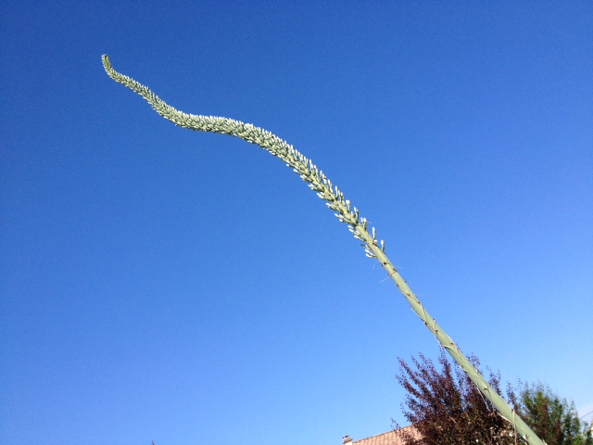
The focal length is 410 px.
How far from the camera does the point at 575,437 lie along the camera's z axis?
886 inches

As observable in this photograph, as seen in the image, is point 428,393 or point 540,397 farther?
point 540,397

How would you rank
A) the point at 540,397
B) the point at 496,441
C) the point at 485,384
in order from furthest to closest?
the point at 540,397 → the point at 496,441 → the point at 485,384

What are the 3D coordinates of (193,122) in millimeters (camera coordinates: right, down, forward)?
(-1654, -1595, 6609)

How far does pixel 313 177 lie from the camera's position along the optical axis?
5.21 meters

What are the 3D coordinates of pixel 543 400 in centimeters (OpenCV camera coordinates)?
(1286, 929, 2150)

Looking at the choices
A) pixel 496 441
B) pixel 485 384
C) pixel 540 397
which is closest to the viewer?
pixel 485 384

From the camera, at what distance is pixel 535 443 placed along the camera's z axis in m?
4.27

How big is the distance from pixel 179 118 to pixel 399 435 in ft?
30.8

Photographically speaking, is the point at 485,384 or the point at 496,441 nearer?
the point at 485,384

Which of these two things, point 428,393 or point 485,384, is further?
point 428,393

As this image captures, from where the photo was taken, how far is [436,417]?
9469mm

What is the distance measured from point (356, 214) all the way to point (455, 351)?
1.82m

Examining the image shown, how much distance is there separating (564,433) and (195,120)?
2665cm

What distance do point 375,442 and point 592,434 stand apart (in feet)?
38.6

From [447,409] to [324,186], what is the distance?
23.9ft

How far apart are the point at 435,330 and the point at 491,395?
85cm

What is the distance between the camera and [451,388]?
9.73m

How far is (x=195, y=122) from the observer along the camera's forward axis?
659cm

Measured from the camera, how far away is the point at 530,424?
1859 cm

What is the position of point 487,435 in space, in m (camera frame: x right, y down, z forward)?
(3.98, 4.42, 8.58)

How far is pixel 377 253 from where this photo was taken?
187 inches

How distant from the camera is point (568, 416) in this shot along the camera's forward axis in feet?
78.1
